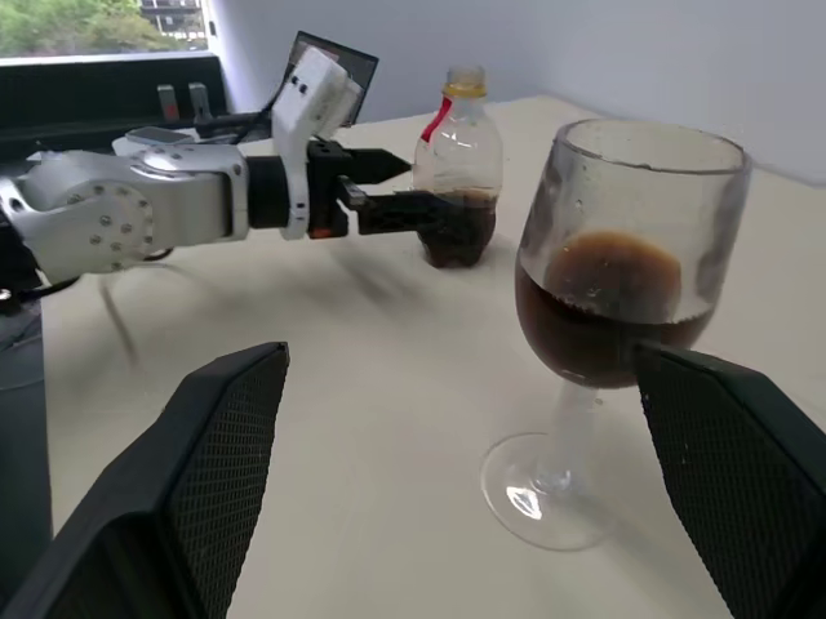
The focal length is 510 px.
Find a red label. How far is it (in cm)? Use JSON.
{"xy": [445, 102], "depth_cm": 38.3}
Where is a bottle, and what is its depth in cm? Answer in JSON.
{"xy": [457, 167], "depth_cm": 38.3}
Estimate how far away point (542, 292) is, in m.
0.179
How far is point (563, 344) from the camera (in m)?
0.181
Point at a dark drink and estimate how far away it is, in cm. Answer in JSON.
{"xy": [457, 241], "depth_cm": 40.2}
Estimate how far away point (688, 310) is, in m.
0.163
